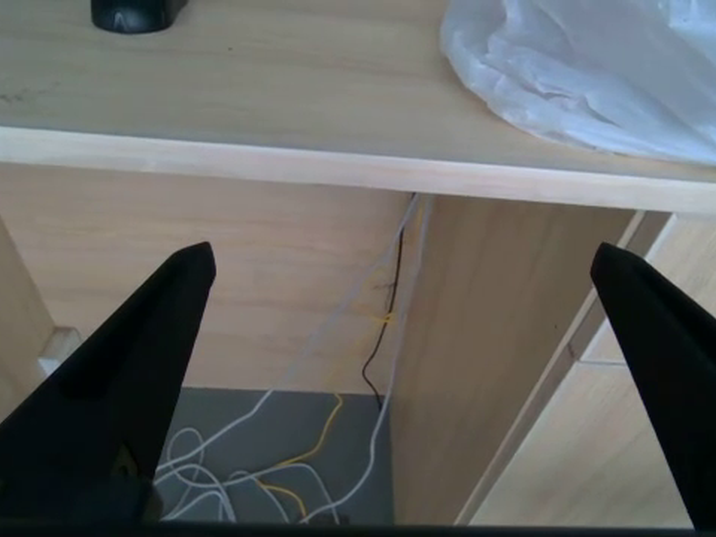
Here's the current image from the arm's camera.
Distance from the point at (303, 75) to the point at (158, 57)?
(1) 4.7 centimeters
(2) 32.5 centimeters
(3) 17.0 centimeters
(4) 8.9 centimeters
(4) 8.9 centimeters
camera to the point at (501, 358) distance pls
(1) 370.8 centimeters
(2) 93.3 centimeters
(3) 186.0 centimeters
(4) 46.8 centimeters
(4) 46.8 centimeters
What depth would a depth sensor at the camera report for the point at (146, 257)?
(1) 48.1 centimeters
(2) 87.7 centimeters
(2) 87.7 centimeters
